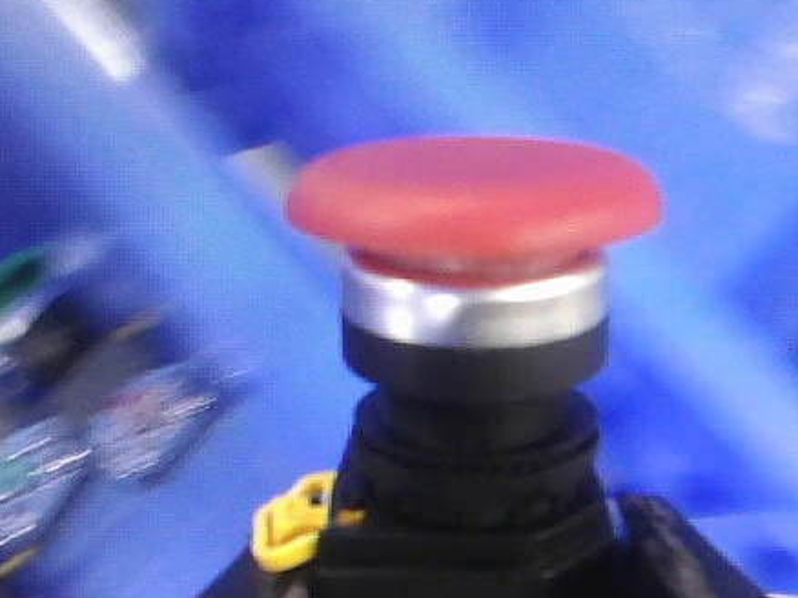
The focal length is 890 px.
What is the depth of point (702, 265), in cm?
36.1
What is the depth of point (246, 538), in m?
0.296
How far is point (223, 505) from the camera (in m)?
0.297
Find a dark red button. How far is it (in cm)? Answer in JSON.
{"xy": [476, 208], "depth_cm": 8.6}
